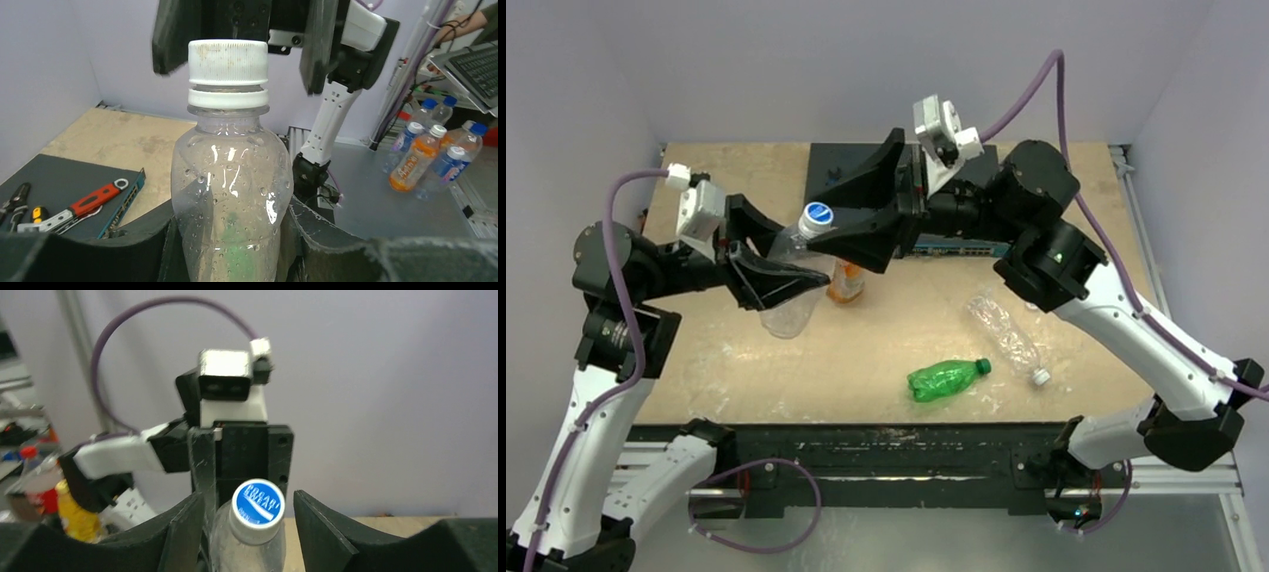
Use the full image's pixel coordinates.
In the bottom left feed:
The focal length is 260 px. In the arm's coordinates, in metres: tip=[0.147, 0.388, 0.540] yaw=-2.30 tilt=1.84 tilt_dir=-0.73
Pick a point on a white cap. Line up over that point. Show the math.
White cap: pixel (257, 503)
Where the gripper would land: (249, 496)
Offset right in the picture ≈ 0.005 m
Offset up in the picture ≈ -0.007 m
Picture right, in the arm's axes = (cos(yaw), sin(yaw)) = (cos(-2.30), sin(-2.30)) = (-0.666, -0.746)
Picture up, in the arm's axes = (-sin(yaw), cos(yaw)) = (0.746, -0.666)
Move = offset right × picture right + offset up × picture up = 0.005 × (-0.666, -0.746) + (-0.007) × (0.746, -0.666) = (-0.009, 0.001) m
Goal = tip + move = (0.147, 0.388) + (-0.009, 0.001) = (0.138, 0.389) m
Length of the move = √((-0.009)² + 0.001²) = 0.009 m
Lined up before moving (within 0.02 m)? 0.009 < 0.02, so yes
